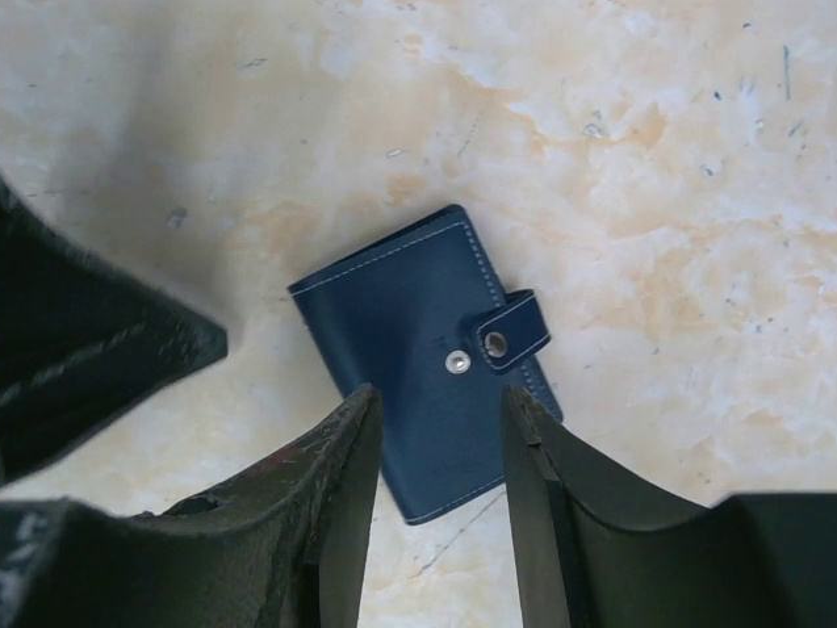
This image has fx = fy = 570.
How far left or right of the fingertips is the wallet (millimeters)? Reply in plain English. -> The left/right gap between the gripper fingers and the wallet measures 9 millimeters left.
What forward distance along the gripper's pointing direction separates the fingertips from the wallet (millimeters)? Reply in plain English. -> Along the gripper's pointing direction, the wallet lies ahead of the fingertips by 55 millimeters.
